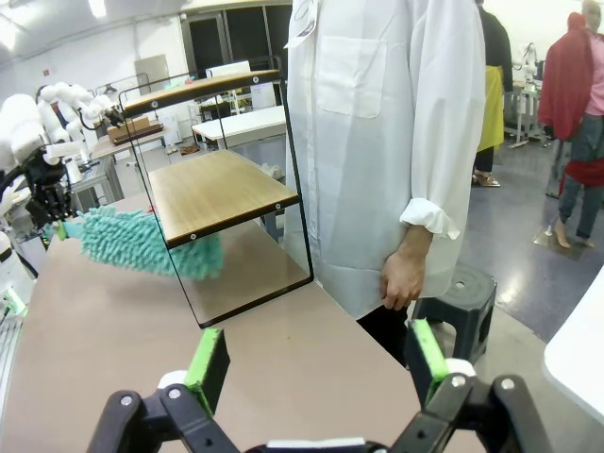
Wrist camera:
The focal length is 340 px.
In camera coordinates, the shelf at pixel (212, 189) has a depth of 582mm.
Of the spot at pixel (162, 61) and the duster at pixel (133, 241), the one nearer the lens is the duster at pixel (133, 241).
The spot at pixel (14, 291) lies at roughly 769mm from the camera.
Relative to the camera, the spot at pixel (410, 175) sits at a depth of 551mm.
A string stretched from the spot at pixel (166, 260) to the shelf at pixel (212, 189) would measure 149mm.
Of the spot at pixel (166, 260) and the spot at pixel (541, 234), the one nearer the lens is the spot at pixel (166, 260).
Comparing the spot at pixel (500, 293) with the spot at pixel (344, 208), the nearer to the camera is the spot at pixel (344, 208).
